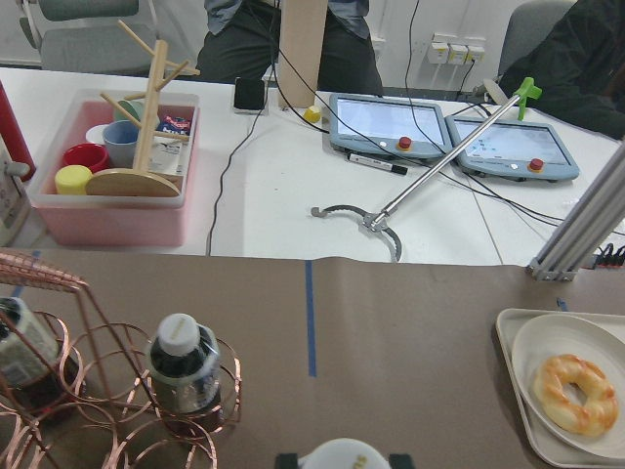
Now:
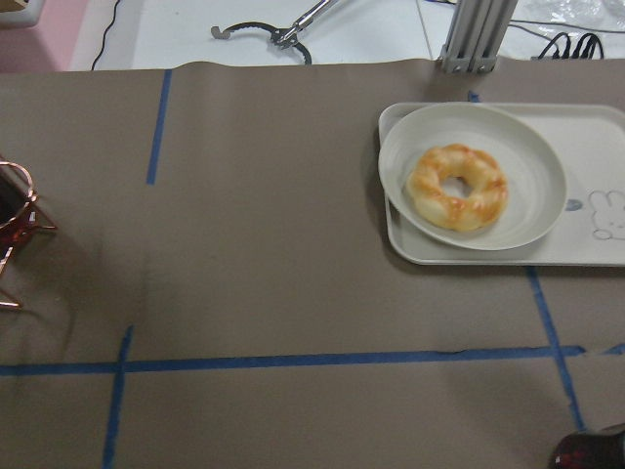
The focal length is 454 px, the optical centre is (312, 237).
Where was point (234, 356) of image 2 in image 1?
out of view
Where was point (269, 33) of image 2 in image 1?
[360, 216]
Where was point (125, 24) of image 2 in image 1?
[231, 196]
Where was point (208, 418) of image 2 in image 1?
out of view
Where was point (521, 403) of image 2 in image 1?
out of view
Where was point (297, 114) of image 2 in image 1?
[422, 311]
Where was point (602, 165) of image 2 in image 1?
out of view
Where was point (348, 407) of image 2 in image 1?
out of view
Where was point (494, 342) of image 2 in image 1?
out of view
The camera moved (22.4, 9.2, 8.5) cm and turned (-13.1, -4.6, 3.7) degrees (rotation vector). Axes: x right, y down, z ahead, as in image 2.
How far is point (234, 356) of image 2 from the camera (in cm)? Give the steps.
Same point in image 1: out of view, so can't triangulate
Estimated depth ≈ 41.3 cm
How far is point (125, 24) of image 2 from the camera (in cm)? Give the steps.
Same point in image 1: (231, 196)
Lens distortion: small
Corrected for the turn = (231, 196) rotated by (13.1, 4.6, -3.7) degrees = (259, 93)
Parallax in x = 259 - 125 = 134 px
Pixels from centre = 259 - 312 = -53 px
Depth = (focal length × move right - pixels from centre × move ahead) / parallax = (454 × 22.4 - (-53) × 8.5) / 134 = (10169.6 - (-450.5)) / 134 = 10620.1 / 134 = 79.3 cm
